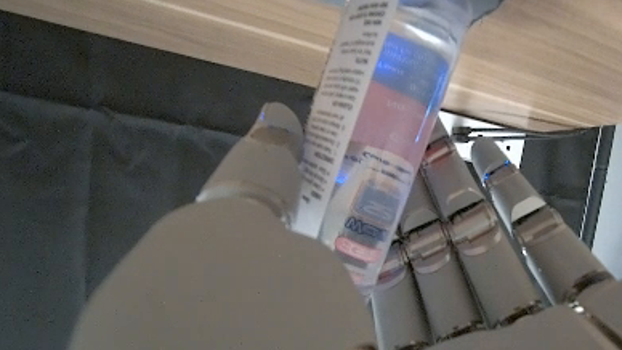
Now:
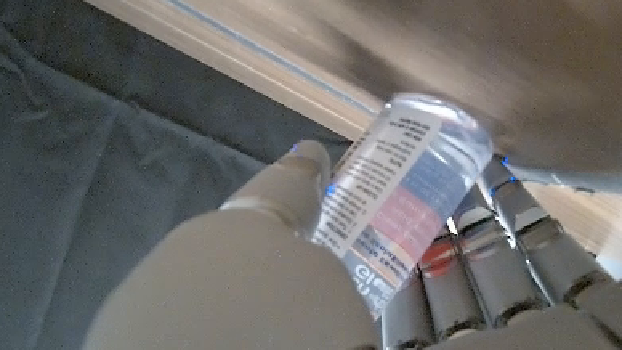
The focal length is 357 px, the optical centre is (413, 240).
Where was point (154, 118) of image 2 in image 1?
[129, 118]
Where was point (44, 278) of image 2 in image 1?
[71, 305]
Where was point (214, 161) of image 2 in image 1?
[199, 149]
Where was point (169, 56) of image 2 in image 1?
[125, 51]
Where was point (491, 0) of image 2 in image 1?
out of view
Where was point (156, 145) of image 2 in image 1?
[138, 146]
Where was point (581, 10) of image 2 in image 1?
out of view
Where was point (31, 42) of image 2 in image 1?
out of view
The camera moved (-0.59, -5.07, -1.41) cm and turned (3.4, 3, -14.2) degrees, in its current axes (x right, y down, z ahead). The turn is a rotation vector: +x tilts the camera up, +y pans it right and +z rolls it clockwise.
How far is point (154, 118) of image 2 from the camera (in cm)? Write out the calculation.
In image 1: (129, 118)
Lens distortion: small, but non-square pixels can throw off triangulation
Depth ≈ 40.6 cm
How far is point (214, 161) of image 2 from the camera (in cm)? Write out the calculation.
In image 1: (199, 149)
Lens distortion: small, but non-square pixels can throw off triangulation
Depth ≈ 43.1 cm
